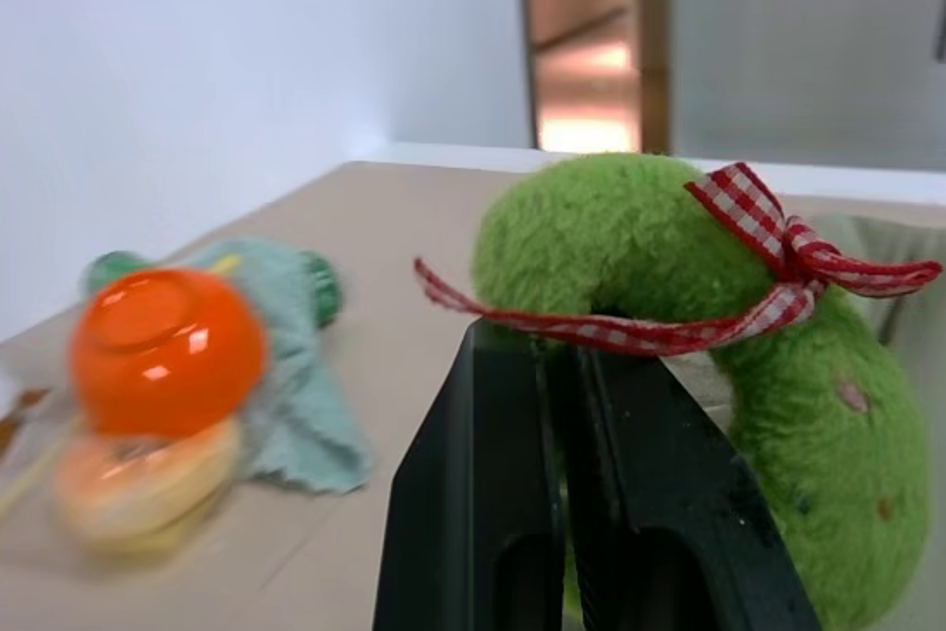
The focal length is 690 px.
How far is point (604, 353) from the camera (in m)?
0.076
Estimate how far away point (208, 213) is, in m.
0.706
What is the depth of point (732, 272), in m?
0.087
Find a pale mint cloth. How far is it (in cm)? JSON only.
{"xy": [310, 445], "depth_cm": 36.6}
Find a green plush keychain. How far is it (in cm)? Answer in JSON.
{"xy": [640, 254], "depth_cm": 8.5}
